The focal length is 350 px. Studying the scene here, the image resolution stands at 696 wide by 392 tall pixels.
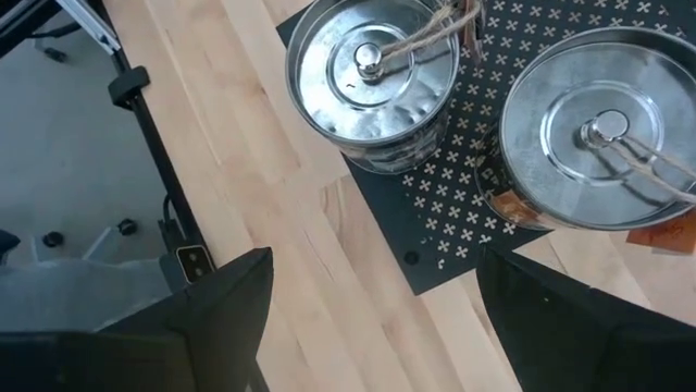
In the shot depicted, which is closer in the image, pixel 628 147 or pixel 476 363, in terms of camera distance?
pixel 628 147

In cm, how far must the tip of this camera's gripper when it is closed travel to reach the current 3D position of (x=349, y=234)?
27.2

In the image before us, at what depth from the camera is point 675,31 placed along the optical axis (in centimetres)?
20.3

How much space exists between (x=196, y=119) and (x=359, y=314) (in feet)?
0.99

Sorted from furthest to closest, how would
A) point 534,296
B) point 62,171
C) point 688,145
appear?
point 62,171 > point 688,145 > point 534,296

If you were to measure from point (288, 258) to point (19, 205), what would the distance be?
1.87 meters

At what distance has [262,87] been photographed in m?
0.41

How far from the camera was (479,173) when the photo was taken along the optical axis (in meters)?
0.21

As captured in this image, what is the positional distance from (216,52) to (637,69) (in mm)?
422

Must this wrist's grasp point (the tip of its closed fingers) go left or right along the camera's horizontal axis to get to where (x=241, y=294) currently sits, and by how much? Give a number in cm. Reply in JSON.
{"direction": "left", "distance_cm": 3.4}

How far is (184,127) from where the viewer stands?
1.433 ft

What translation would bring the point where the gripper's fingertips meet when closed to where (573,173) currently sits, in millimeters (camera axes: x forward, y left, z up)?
(26, -78, 28)

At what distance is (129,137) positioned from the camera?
1476mm

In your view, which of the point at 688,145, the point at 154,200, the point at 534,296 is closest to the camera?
the point at 534,296

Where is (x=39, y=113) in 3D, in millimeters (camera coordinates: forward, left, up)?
(1599, 1402, 387)

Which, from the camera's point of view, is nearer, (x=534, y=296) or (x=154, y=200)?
(x=534, y=296)

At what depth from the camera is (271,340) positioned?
0.40 metres

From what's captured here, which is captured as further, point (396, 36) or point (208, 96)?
point (208, 96)

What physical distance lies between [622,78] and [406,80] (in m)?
0.08

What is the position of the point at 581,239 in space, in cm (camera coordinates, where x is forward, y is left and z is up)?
(32.8, -22.2, -3.8)

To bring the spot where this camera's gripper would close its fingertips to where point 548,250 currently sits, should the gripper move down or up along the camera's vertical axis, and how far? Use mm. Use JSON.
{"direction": "down", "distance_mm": 32}

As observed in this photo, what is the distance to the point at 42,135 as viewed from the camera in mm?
1587

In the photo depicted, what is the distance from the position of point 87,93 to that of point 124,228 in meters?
0.65

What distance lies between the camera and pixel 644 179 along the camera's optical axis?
129 mm

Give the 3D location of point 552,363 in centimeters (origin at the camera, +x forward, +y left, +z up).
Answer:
(7.3, -4.3, -3.4)

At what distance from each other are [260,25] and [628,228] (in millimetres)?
418

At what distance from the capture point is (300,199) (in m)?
0.40
